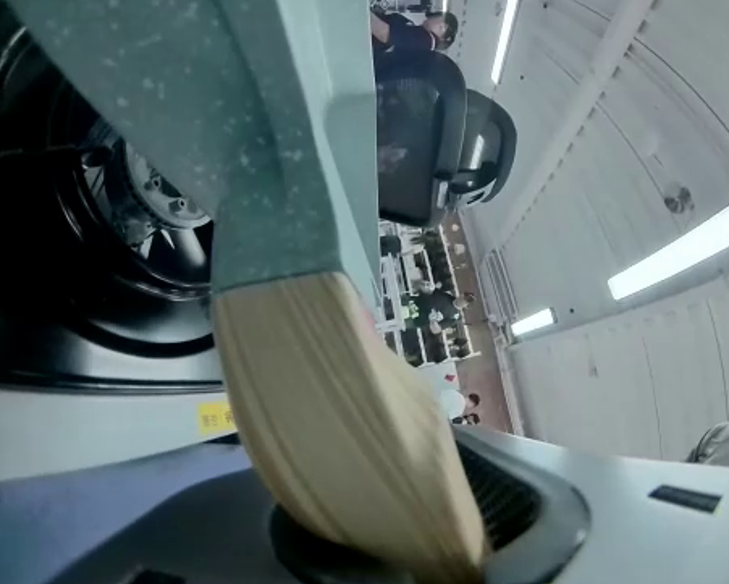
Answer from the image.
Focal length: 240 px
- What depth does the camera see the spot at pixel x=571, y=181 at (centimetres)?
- 191.9 centimetres
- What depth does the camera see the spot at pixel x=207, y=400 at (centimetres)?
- 9.9 centimetres
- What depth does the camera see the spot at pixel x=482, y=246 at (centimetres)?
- 415.6 centimetres
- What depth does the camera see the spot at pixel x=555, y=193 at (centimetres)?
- 224.0 centimetres
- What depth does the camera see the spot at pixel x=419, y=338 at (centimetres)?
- 389.6 centimetres
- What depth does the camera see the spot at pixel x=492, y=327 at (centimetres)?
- 384.2 centimetres
